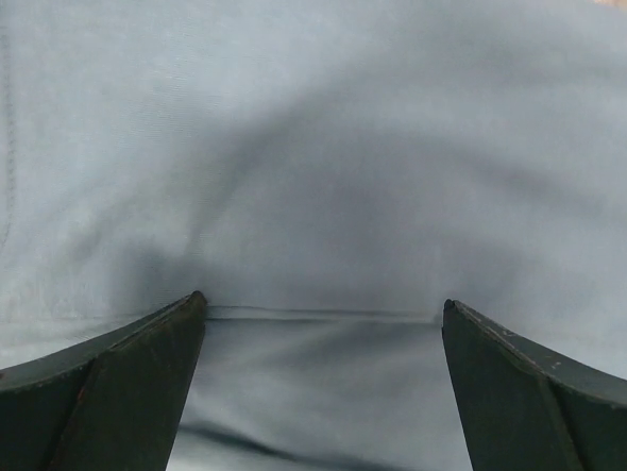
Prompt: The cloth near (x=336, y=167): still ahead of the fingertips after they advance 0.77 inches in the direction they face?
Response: Yes

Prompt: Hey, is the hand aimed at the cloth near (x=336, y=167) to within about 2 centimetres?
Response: No

